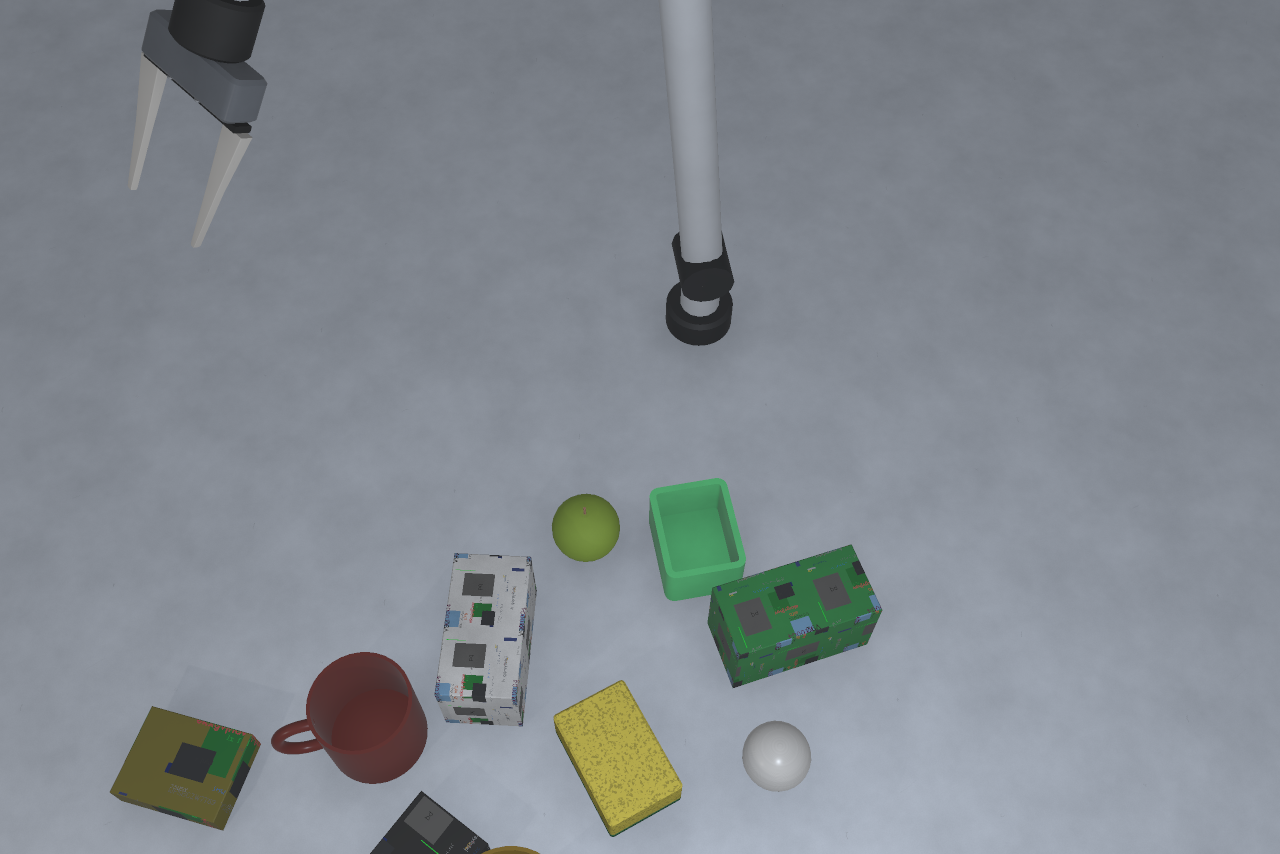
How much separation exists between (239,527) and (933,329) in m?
0.720

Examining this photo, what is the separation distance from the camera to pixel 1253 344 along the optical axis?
1.257 meters

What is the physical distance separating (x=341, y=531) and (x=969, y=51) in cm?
94.2

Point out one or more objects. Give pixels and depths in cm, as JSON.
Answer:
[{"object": "box", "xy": [487, 640], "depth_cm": 100.8}]

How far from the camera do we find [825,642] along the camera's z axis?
1.041 metres

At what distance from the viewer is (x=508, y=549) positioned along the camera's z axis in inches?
44.60

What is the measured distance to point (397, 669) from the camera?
3.230 feet

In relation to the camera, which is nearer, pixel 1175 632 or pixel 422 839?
pixel 422 839

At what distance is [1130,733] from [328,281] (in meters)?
0.897

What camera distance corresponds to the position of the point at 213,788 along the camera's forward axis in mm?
989

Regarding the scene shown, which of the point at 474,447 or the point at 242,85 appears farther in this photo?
the point at 474,447

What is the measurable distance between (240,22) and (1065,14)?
41.33 inches

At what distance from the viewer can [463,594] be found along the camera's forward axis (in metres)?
1.029

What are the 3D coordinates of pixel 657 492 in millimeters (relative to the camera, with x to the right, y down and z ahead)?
(16, 60, 1107)

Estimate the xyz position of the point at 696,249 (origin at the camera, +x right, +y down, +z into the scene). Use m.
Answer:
(0.053, -0.166, 1.139)

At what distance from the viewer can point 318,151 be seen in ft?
4.564

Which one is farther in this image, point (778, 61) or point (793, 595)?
point (778, 61)

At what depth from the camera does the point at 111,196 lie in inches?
53.33
